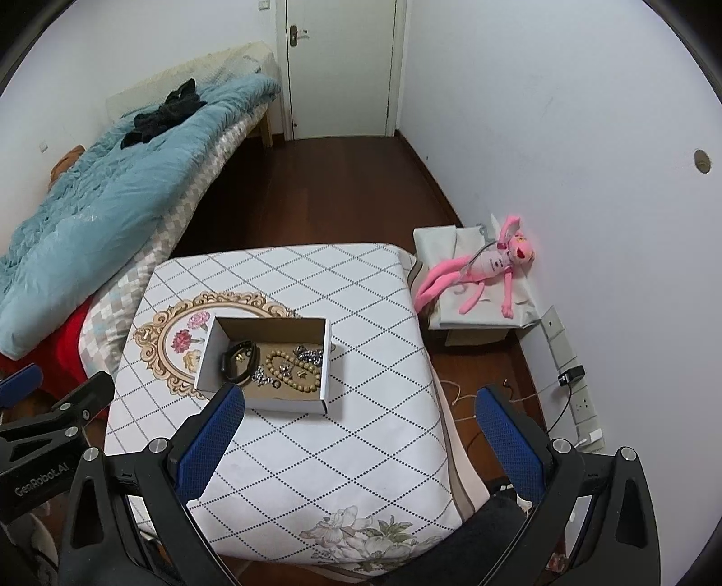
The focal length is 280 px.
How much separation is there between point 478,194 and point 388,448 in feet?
3.454

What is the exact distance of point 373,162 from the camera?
173.6cm

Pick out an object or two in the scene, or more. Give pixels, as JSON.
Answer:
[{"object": "band", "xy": [239, 359]}]

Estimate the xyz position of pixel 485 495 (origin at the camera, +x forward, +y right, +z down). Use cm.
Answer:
(30.5, 18.5, 27.6)

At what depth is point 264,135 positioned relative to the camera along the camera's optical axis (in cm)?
182.1

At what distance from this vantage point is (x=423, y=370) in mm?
420

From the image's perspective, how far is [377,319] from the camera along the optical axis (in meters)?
0.471

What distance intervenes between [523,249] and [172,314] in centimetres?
90.8

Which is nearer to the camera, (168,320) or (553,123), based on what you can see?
(168,320)

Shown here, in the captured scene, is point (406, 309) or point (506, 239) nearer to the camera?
point (406, 309)

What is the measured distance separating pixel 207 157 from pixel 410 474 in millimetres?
1190

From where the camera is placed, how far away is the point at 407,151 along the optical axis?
1.880 metres

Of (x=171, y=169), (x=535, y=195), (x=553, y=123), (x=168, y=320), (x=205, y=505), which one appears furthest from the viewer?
(x=535, y=195)

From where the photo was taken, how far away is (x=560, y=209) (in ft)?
1.905

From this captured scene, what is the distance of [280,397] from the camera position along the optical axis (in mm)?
384

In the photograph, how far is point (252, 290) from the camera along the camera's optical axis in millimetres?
502

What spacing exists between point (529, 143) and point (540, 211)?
8.85 inches

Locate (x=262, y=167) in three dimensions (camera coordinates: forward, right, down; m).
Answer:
(1.695, -0.675, -0.974)
